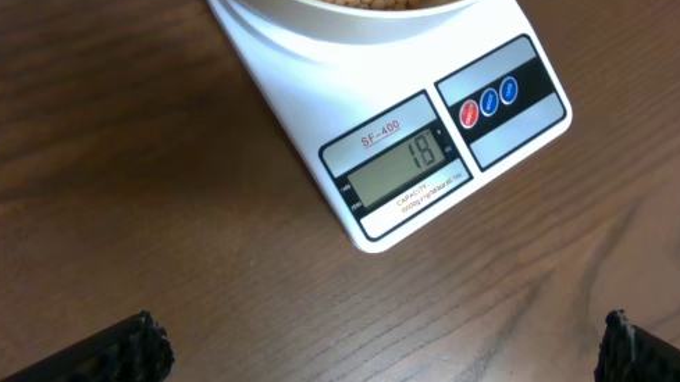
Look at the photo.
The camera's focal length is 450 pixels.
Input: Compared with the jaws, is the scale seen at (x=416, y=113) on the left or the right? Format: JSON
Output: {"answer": "right"}
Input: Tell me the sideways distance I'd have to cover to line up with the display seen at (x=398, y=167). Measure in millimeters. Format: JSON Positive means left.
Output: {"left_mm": -6}
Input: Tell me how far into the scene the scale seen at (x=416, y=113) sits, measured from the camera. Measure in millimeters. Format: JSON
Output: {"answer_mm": 237}
